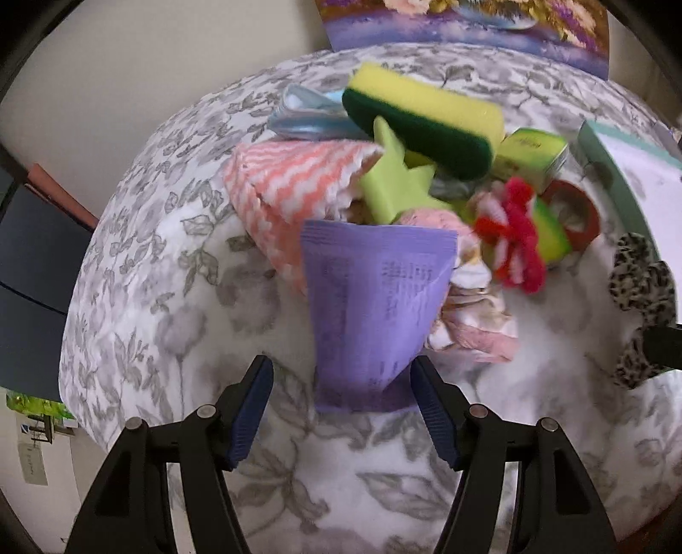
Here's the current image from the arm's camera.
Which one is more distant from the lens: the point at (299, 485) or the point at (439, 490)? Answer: point at (299, 485)
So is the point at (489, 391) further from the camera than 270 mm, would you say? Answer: No.
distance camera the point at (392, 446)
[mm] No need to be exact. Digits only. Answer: 121
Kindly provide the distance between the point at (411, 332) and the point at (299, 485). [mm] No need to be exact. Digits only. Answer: 114
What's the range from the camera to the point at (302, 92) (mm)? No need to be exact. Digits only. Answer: 147
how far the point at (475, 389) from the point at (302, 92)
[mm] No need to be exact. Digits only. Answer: 220
